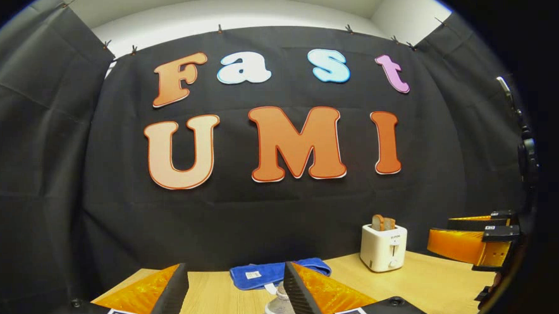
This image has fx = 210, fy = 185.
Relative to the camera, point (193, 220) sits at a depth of 61.9 cm.
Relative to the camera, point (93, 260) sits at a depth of 46.5 cm.
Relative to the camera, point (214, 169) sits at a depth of 66.0 cm.
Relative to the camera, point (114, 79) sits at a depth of 70.2 cm.
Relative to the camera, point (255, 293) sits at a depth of 47.1 cm.
